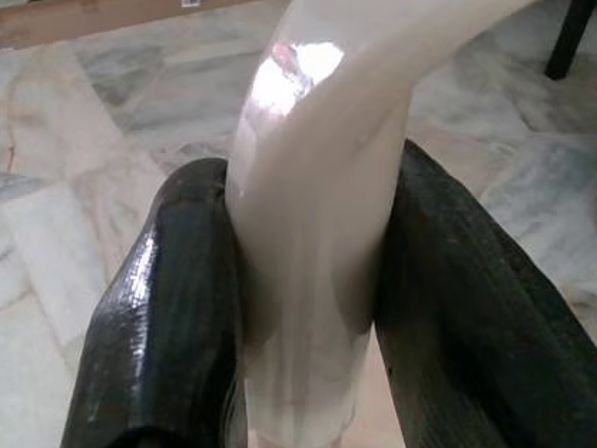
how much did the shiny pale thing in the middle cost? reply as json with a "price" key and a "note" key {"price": null, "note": "can't tell the price from a photo"}
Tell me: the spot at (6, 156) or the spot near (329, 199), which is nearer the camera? The spot near (329, 199)
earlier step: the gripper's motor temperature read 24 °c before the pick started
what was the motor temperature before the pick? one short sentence the motor temperature was 24 °c before the pick started.
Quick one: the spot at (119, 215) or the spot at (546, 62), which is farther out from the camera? The spot at (546, 62)
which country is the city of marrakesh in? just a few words it's in morocco
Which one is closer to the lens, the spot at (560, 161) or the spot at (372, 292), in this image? The spot at (372, 292)
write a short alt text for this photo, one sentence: two dark gripper fingers hold a glossy, pale curved object above a marble-look floor.
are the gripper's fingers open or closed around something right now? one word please closed
